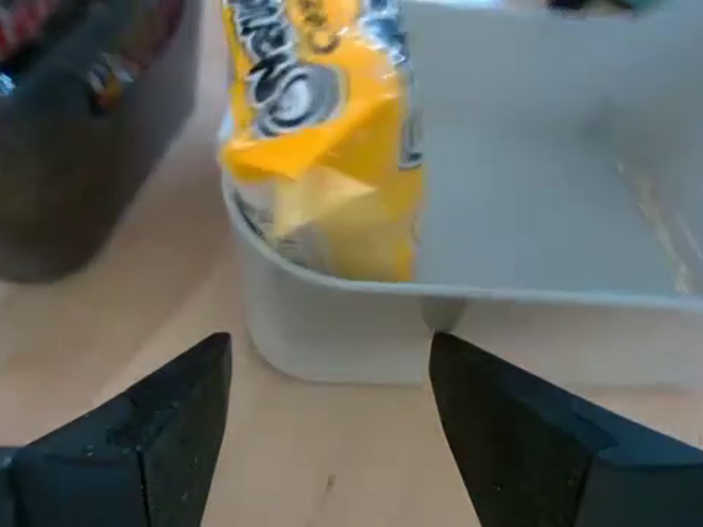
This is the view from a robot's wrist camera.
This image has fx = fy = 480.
What left/right and up/down correction puts the yellow packet located at (x=324, y=132) dead ahead of the jaws?
Answer:
left by 3 mm and up by 49 mm
